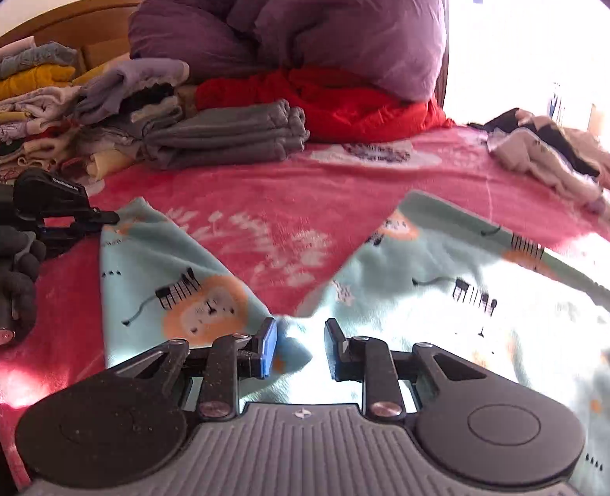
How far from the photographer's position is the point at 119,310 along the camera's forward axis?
0.586ft

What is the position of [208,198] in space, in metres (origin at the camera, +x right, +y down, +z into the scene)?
(-0.113, -0.058, 0.325)

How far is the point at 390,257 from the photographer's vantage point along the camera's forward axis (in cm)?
23.0

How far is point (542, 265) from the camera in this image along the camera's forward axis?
0.727 ft

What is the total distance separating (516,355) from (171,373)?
8.31 inches

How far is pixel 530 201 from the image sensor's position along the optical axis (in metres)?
0.36

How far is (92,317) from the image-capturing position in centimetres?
18.6

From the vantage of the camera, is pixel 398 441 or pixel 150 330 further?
pixel 150 330

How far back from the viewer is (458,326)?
180mm

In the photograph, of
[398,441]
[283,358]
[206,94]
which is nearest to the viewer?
[398,441]

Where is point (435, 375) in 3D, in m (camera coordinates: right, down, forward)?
(0.035, 0.034, 0.067)

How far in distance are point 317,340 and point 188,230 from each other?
19.4 cm

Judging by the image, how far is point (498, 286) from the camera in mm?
207

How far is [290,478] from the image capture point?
0.123 ft

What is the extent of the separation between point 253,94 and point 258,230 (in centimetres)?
39.4

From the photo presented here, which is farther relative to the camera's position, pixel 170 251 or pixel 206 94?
pixel 206 94

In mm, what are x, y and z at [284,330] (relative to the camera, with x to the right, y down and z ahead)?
(-11, 43, 149)

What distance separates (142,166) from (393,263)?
1.376ft

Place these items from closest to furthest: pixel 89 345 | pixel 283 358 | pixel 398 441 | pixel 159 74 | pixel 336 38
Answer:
pixel 398 441
pixel 283 358
pixel 89 345
pixel 159 74
pixel 336 38

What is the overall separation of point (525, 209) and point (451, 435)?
16.65 inches

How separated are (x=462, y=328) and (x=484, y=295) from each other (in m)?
0.04

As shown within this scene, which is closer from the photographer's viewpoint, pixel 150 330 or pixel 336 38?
pixel 150 330

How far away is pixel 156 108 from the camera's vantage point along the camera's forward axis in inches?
15.96
